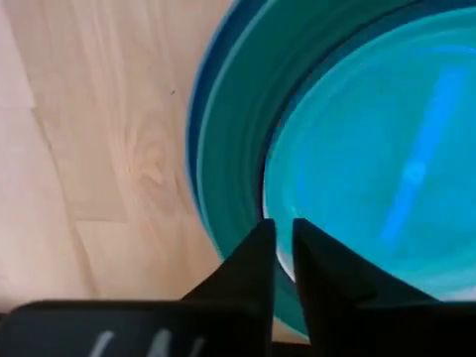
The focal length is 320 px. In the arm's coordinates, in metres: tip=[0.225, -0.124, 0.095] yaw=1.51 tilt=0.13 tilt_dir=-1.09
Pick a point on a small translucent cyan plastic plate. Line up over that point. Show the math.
Small translucent cyan plastic plate: pixel (416, 170)
Where the gripper would land: (285, 166)
Offset right in the picture ≈ 0.070 m
Offset up in the picture ≈ -0.003 m
Picture right, in the arm's axes = (cos(yaw), sin(yaw)) = (cos(1.51), sin(1.51)) = (0.061, 0.998)
Picture up, in the arm's axes = (-sin(yaw), cos(yaw)) = (-0.998, 0.061)
Move = offset right × picture right + offset up × picture up = 0.070 × (0.061, 0.998) + (-0.003) × (-0.998, 0.061) = (0.007, 0.070) m
Target = tip + move = (0.225, -0.124) + (0.007, 0.070) = (0.232, -0.054) m
Distance to move = √(0.007² + 0.070²) = 0.070 m
Already lined up (within 0.02 m)? 0.070 ≥ 0.02, so no
